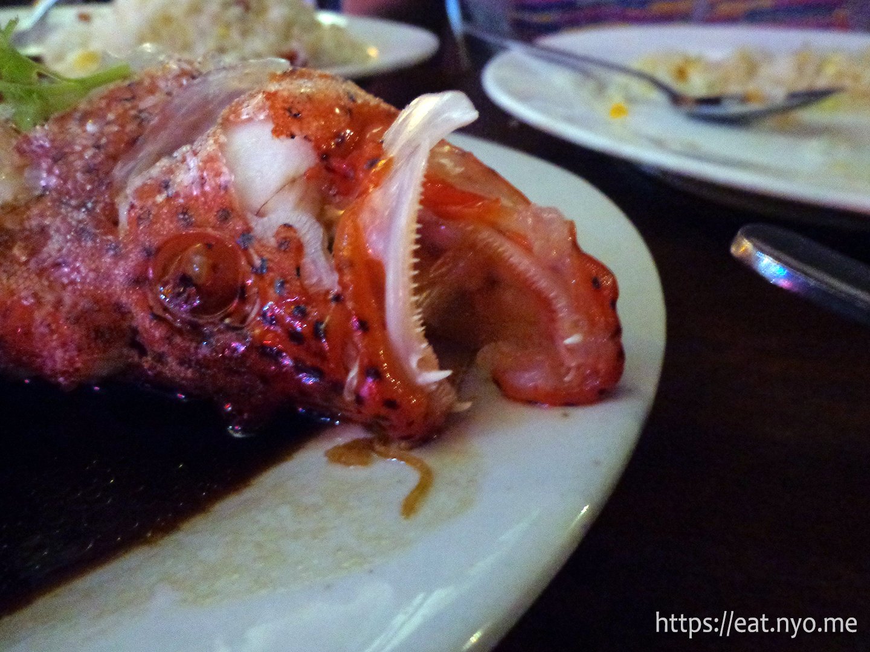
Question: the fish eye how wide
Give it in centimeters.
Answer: 2.1 centimetres

